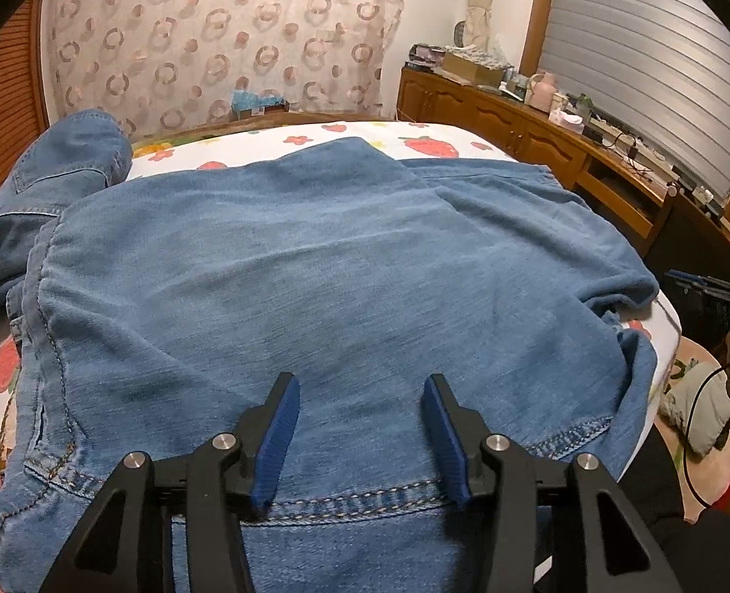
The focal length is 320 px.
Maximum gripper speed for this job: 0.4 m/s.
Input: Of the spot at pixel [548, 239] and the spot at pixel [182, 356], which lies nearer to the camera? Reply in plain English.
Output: The spot at pixel [182, 356], I think.
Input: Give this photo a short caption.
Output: Gripper poised over spread-out denim
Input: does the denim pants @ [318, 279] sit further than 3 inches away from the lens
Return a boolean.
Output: true
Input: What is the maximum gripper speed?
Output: The maximum gripper speed is 0.4 m/s.
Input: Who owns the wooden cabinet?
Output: The photo can't show who owns the cabinet, so I can't tell.
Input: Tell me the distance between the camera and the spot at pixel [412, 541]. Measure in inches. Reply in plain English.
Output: The camera is 3 inches from the spot at pixel [412, 541].
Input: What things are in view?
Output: Blue denim on a fruit-and-flower patterned surface, two gripper jaws, a cluttered wooden cabinet, a patterned curtain and a slatted blind.
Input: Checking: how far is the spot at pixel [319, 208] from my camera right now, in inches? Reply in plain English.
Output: Around 7 inches.
